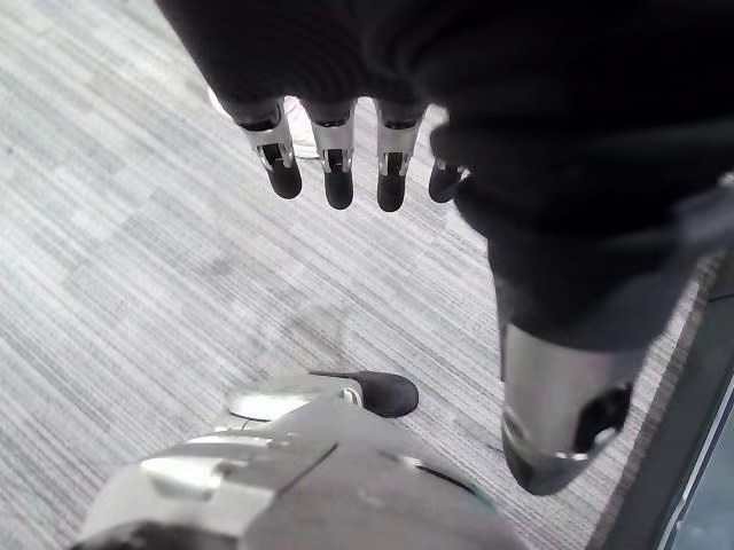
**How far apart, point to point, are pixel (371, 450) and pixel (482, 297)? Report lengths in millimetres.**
Around 490 mm.

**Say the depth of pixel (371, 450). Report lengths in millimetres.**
Around 200 mm.

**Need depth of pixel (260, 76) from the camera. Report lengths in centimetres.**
Around 8.5 cm.

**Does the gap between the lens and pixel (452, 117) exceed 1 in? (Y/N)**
Y.

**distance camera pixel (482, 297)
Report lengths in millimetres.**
Around 642 mm.

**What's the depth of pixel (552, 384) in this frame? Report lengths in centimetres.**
Around 8.3 cm.

